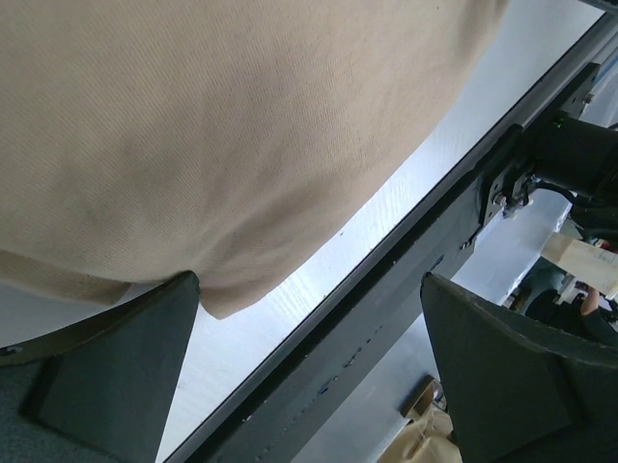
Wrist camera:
(1) what is distance of the tan cloth @ (223,126) to the camera
Give it in inches.
Solution: Around 5.0 inches.
(2) How far does the camera sit from the spot at (58,278) in inches?
Solution: About 4.5 inches.
(3) The spot at (22,379) to the tan cloth @ (223,126), how far in inches?
Solution: roughly 3.6 inches
(4) need distance the spot at (64,191) to the spot at (597,409)
Give it in inches.
Solution: Straight line: 4.9 inches.
(5) Is it the case that the spot at (64,191) lies farther from the camera than the spot at (22,379)? Write 1 for yes and 0 for no.
Solution: 1
(6) Tell me the distance from the camera to the spot at (597,409). Give it in inches.
Solution: 2.3 inches from the camera.
(7) Depth comparison between the spot at (549,46) and the spot at (352,169): which is farther?
Solution: The spot at (549,46) sits farther back.
